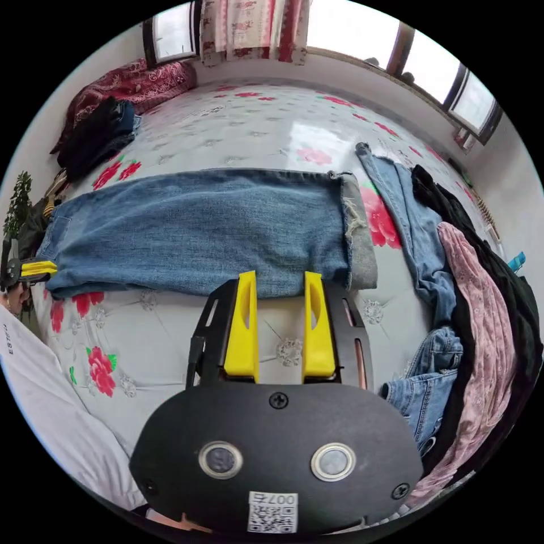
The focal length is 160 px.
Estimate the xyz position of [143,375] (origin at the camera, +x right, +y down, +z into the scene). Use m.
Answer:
(-0.166, 0.125, 0.140)

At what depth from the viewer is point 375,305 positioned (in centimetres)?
19.1

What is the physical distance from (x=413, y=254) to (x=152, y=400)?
46.1 centimetres

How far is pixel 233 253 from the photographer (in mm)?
178

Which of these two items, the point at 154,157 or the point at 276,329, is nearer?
the point at 276,329

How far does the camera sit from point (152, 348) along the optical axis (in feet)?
0.51

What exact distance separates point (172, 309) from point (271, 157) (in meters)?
0.33

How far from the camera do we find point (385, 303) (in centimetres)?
19.3

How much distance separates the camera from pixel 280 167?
0.26 metres

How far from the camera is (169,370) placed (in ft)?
0.49

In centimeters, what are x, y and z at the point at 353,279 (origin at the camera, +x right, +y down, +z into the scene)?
(8.9, 0.1, 16.2)

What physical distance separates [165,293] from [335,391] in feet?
0.68

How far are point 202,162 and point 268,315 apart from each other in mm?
325

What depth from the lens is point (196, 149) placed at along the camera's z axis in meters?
0.28

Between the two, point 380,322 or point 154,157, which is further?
point 154,157

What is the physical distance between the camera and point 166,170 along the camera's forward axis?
0.838ft

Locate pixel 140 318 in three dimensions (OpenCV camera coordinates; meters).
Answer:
(-0.174, 0.053, 0.163)

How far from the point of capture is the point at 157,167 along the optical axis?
0.26 metres

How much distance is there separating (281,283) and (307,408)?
13.8 centimetres

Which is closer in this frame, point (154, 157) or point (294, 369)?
point (294, 369)

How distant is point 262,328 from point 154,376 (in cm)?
15.4
